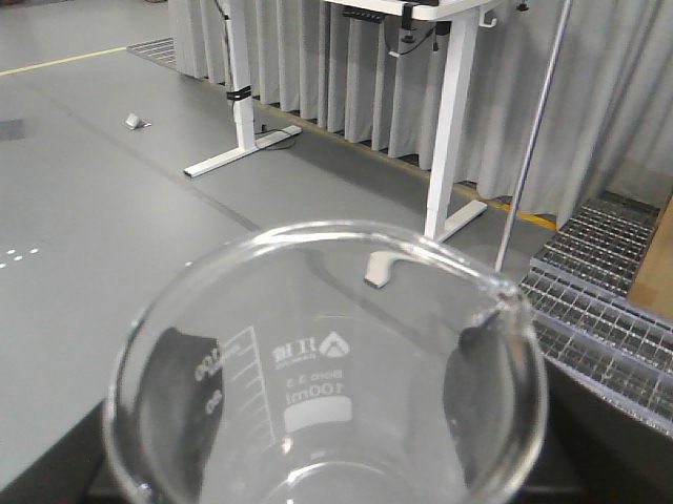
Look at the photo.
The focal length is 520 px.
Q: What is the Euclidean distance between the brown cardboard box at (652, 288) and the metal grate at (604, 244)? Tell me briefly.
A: roughly 12.0 in
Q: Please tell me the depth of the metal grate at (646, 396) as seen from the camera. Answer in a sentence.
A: It's about 47.3 in away.
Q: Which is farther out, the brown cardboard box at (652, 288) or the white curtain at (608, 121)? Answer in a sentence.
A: That's the white curtain.
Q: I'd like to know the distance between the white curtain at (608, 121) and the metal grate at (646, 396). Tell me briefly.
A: Approximately 36.3 in.
